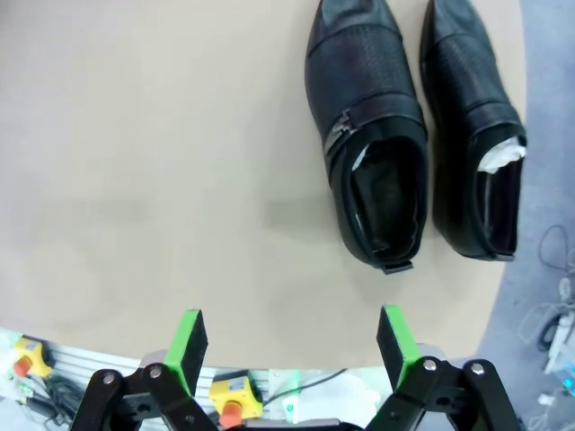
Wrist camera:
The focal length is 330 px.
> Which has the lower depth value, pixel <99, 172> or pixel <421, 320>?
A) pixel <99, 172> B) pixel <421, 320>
A
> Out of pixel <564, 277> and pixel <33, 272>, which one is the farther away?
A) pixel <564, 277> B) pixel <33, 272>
A
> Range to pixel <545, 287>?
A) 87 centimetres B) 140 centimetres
B
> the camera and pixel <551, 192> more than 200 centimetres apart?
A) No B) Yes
A
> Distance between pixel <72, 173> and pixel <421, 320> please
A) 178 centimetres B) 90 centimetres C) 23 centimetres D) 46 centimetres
D
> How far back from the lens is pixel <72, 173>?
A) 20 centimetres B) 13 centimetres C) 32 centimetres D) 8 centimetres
C
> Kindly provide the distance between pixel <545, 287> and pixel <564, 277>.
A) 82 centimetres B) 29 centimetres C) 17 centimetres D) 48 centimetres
C
